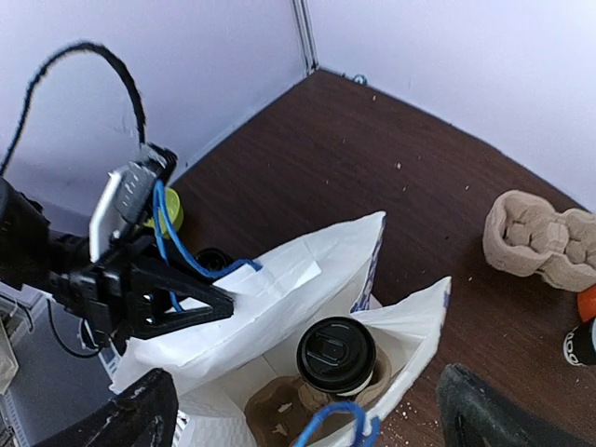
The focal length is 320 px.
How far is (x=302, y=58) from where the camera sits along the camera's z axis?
2.672 ft

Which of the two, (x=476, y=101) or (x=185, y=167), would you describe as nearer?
(x=476, y=101)

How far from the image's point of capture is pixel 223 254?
49.2cm

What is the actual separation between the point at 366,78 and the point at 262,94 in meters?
0.277

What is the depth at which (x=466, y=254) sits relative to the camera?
47.3 cm

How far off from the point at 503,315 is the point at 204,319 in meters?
0.437

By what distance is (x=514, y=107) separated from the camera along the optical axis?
1.563ft

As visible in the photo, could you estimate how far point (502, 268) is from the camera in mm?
404

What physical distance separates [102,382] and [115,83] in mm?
569

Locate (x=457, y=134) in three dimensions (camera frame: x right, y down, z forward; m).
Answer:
(0.331, -0.185, 0.601)

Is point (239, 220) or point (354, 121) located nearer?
point (239, 220)

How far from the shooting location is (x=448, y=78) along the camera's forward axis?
1.813ft

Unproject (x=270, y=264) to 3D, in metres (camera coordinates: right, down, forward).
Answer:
(-0.025, 0.034, 0.243)

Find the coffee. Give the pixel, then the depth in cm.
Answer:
(335, 354), 31.5 cm

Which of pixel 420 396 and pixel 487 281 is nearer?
pixel 420 396

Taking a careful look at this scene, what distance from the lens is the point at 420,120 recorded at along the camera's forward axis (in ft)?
2.088

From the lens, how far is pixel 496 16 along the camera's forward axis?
0.379 metres

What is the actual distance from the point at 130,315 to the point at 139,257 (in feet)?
0.151
